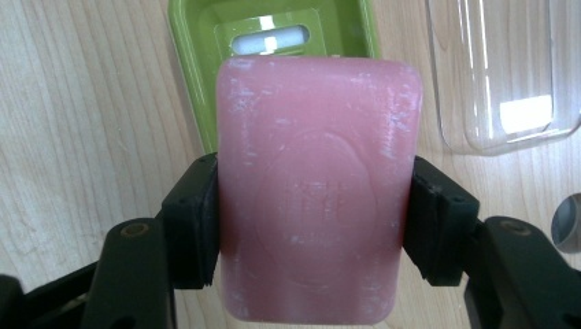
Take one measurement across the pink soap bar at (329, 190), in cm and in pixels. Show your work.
Physical size ≈ 4.7 cm
Edge pixels: (220, 188), (408, 192)
Size in the image = √((408 − 220)² + (192 − 188)²) = 188 px
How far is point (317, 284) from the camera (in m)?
0.078
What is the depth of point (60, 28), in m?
0.149
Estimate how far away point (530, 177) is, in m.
0.220
